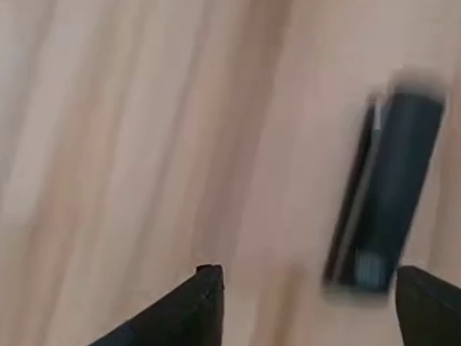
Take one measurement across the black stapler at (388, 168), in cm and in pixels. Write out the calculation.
Real size ≈ 11.4 cm
Edge pixels: (354, 293), (413, 80)
Size in the image = √((413 - 354)² + (293 - 80)²) = 221 px
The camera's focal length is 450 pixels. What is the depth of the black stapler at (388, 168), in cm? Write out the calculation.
Distance from the camera = focal length × real size / size in the image = 450 × 11.4 / 221 = 23.2 cm
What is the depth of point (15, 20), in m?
0.278
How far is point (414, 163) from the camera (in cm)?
22.9
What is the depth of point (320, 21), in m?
0.285
